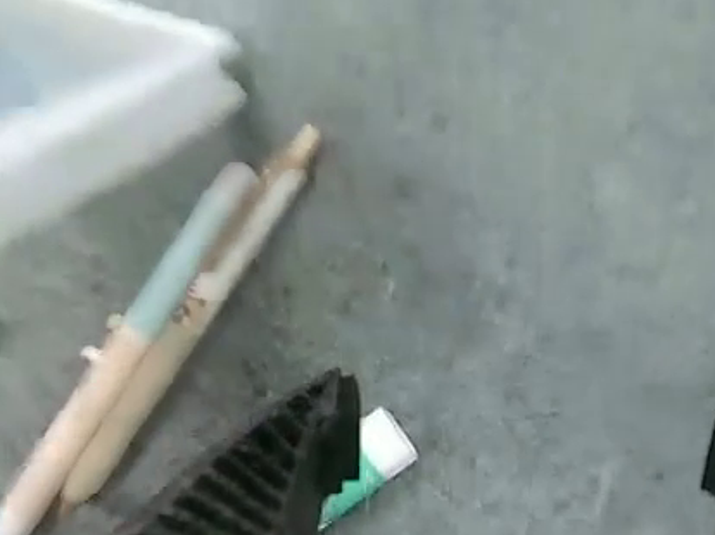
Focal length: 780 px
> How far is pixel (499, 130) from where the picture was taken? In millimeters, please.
264
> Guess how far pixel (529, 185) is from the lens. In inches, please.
10.2
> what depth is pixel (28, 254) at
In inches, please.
10.5
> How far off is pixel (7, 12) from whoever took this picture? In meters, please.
0.275
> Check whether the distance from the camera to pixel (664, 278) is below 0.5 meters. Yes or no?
yes
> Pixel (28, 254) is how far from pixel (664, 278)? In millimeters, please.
209
